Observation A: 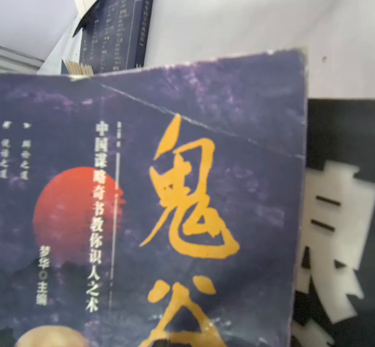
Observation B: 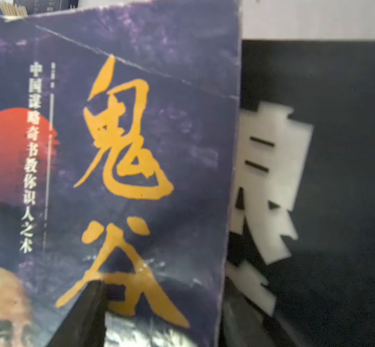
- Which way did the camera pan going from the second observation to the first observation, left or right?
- Left.
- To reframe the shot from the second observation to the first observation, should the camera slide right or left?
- Left.
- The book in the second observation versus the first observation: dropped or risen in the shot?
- Risen.
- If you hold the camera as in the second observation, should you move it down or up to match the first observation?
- Up.
